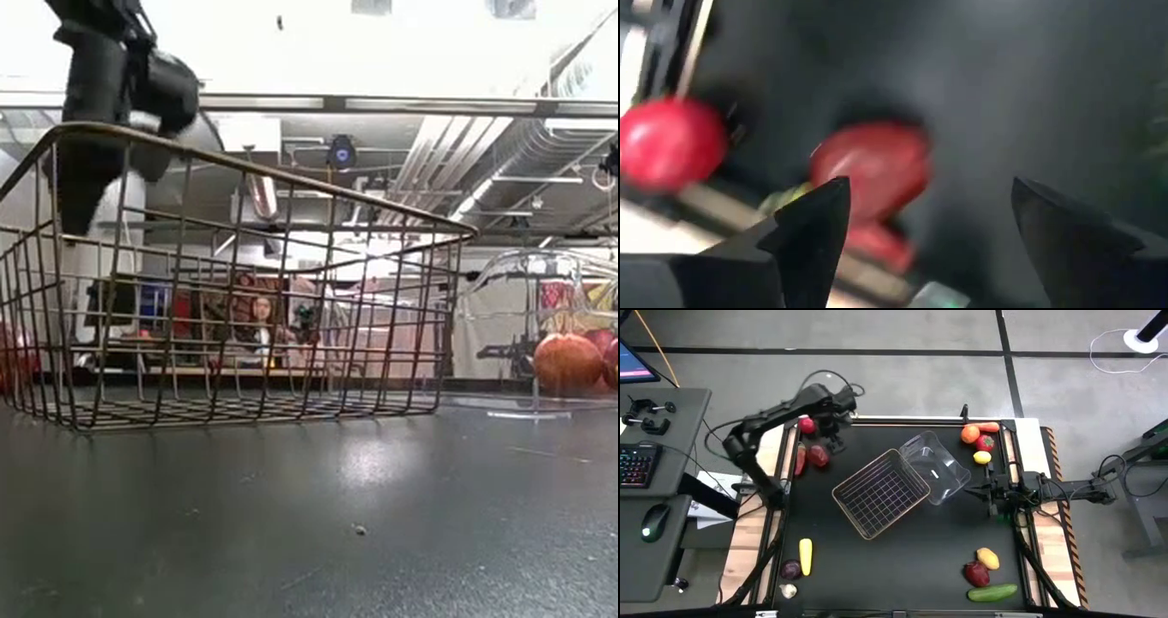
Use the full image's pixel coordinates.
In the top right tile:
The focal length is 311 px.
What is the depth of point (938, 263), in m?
0.317
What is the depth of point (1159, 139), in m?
0.238
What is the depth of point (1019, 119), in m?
0.242
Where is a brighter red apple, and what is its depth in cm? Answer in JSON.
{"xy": [670, 141], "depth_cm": 21.9}
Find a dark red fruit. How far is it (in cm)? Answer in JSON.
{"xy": [871, 170], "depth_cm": 21.8}
